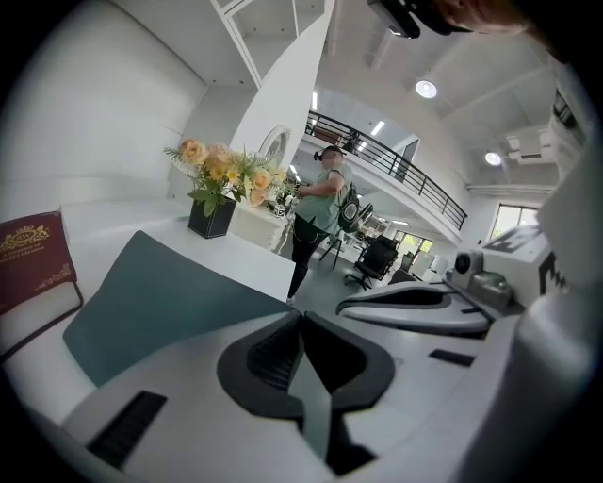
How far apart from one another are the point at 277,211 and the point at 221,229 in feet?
2.448

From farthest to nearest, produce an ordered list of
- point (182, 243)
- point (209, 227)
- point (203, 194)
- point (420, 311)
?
point (209, 227), point (182, 243), point (203, 194), point (420, 311)

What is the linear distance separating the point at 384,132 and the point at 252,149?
5.662 metres

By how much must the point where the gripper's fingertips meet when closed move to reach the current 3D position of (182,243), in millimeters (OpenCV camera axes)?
(-277, -55, 164)

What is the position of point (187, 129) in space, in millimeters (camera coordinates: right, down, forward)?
(-412, -425, 360)

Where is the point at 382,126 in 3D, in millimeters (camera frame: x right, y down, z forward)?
(2974, -4215, 3820)

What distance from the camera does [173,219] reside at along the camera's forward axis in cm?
33.8

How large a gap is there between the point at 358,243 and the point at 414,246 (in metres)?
2.313

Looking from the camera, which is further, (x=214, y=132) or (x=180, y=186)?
(x=180, y=186)

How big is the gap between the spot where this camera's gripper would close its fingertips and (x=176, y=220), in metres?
0.454

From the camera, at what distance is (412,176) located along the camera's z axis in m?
3.739

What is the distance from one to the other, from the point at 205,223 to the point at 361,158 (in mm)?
4499

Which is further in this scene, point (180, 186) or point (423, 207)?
point (423, 207)

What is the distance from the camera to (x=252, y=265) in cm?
34.5

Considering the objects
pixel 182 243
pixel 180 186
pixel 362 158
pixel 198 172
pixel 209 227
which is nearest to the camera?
pixel 198 172

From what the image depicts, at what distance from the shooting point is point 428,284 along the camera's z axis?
4.14 inches

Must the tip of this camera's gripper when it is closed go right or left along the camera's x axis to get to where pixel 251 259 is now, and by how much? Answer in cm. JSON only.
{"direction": "left", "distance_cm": 13.7}

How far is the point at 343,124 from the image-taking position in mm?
3410

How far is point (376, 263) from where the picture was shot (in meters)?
2.827

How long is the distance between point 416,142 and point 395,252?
434.9 centimetres

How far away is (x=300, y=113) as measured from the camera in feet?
4.321

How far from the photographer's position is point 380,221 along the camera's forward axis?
15.840 ft

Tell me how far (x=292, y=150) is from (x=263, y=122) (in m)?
1.068

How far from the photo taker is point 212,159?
189 mm

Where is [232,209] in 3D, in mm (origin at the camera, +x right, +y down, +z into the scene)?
(-200, -103, 395)

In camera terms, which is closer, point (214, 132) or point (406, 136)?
point (214, 132)

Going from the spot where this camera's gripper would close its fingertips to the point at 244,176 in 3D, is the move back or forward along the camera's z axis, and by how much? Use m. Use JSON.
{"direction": "forward", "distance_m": 0.104}
